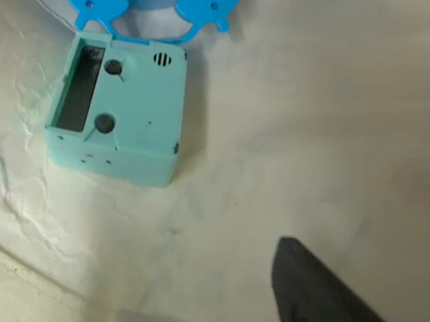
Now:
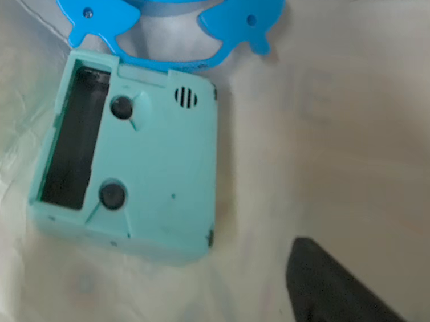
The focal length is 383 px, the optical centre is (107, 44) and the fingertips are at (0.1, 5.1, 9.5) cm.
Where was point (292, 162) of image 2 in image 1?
[256, 112]
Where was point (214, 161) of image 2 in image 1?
[182, 100]
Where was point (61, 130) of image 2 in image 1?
[70, 86]
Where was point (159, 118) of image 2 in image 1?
[141, 73]
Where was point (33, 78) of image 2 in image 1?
[50, 56]
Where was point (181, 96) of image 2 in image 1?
[159, 58]
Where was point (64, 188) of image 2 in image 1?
[70, 119]
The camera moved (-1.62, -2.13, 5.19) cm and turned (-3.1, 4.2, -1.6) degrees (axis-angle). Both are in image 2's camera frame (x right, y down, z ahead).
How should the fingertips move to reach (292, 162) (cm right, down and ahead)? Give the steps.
In image 1: (256, 112)
Lens distortion: small
With the camera's turn undone = (256, 112) rotated by (3.1, -4.2, 1.6) degrees = (222, 93)
Shift in x = 222 − 292 = -70 px
Pixels from centre = 222 − 107 = 115 px
Depth = (focal length × move right − pixels from centre × move ahead) ÷ shift = (383 × (-1.62) − 115 × 5.19) ÷ (-70) = (-620.46 − 596.85) ÷ (-70) = -1217.31 ÷ (-70) = 17.4 cm
Right of the camera ≈ 8.4 cm
Down from the camera ≈ 5.0 cm
From the fingertips = (right, down, depth) − fingertips = (8.4, 5.0, 17.4) − (0.1, 5.1, 9.5) = (8.3, -0.1, 7.9) cm
Between the fingers? no
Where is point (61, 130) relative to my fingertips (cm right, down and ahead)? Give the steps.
In image 1: (70, 86)
Lens distortion: small
With the camera's turn undone = (70, 86) rotated by (3.1, -4.2, 1.6) degrees = (41, 64)
Shift in y = 64 − 130 = -66 px
Pixels from centre = 64 − 44 = 20 px
Depth = (focal length × move down − pixels from centre × move ahead) ÷ shift = (383 × (-2.13) − 20 × 5.19) ÷ (-66) = (-815.79 − 103.8) ÷ (-66) = -919.59 ÷ (-66) = 13.9 cm
Right of the camera ≈ -1.7 cm
Down from the camera ≈ 2.9 cm
From the fingertips = (right, down, depth) − fingertips = (-1.7, 2.9, 13.9) − (0.1, 5.1, 9.5) = (-1.8, -2.2, 4.4) cm
Between the fingers? no
